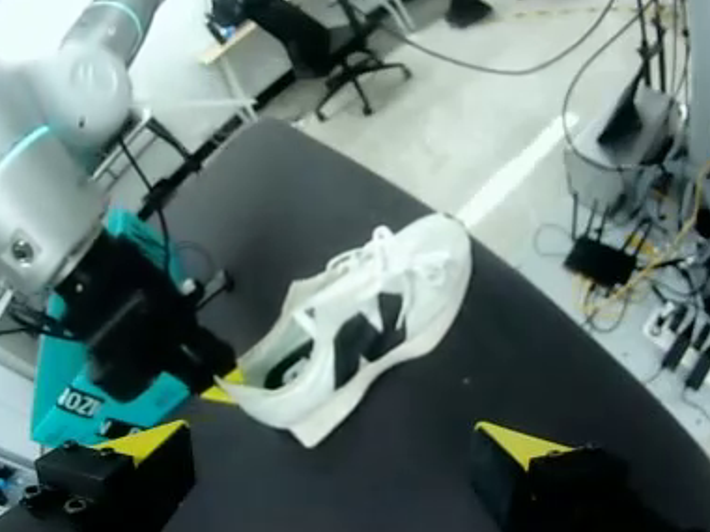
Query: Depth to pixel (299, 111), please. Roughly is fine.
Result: I'd estimate 274 centimetres.
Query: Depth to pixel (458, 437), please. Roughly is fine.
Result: I'd estimate 33 centimetres.
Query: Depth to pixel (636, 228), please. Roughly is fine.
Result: I'd estimate 94 centimetres.
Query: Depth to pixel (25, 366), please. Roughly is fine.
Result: I'd estimate 251 centimetres.
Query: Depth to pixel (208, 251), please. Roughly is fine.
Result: I'd estimate 72 centimetres.
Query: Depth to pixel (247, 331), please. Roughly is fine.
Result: I'd estimate 54 centimetres.
